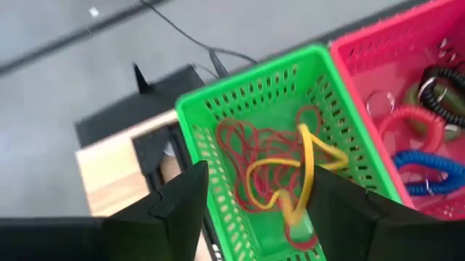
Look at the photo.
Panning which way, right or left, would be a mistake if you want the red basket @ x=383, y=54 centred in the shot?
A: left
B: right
A
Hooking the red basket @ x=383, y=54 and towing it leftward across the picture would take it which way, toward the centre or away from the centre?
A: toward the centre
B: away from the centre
A
